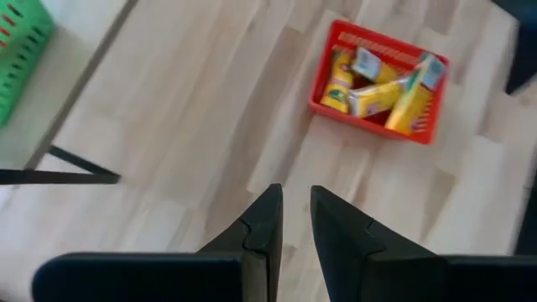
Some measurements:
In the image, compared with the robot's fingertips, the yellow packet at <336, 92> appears higher.
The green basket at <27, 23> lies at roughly 173 millimetres from the camera.
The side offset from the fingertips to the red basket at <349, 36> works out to 86 millimetres right.
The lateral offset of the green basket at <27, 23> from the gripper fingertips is 167 millimetres left.
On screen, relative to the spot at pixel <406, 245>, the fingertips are higher.
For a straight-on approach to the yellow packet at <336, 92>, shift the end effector 68 millimetres right and 13 millimetres up.
